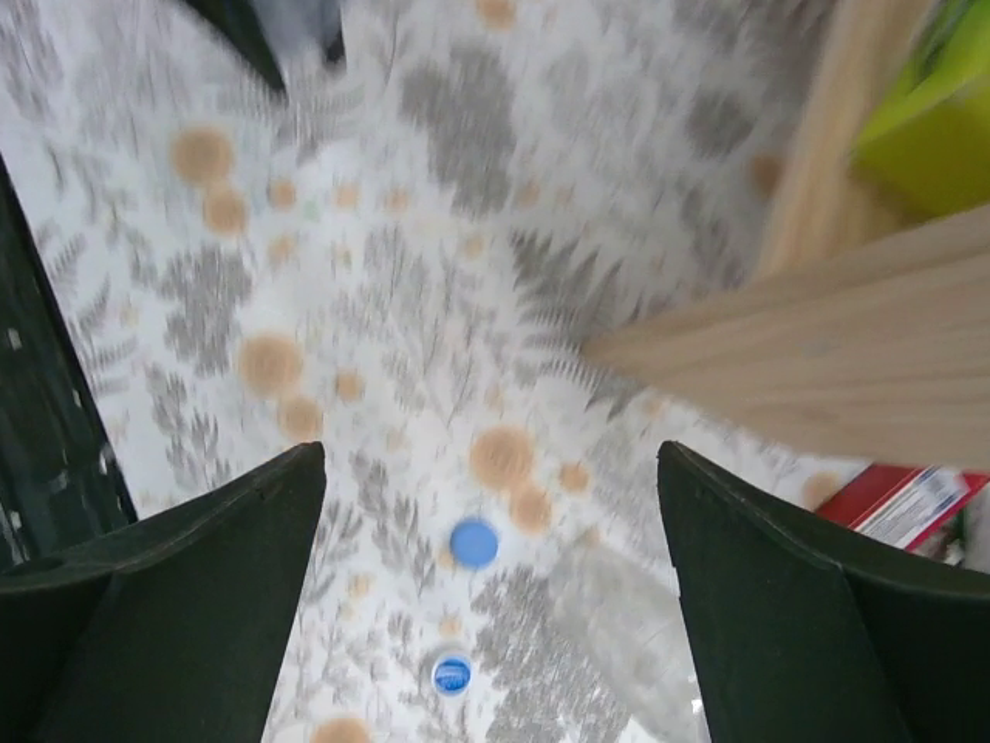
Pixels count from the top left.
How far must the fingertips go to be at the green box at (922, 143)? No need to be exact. 8 inches.
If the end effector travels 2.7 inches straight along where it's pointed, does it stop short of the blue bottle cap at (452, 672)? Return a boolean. False
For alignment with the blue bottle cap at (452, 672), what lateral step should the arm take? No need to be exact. 1 inch left.
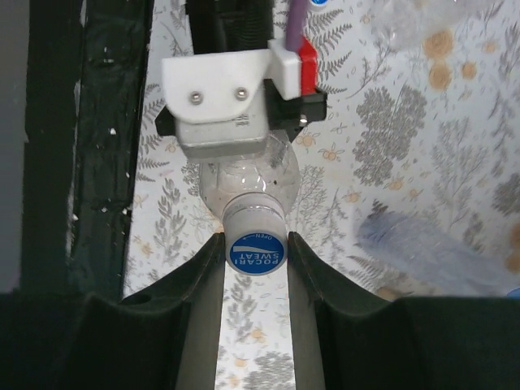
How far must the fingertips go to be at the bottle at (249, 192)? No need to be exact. 1 inch.
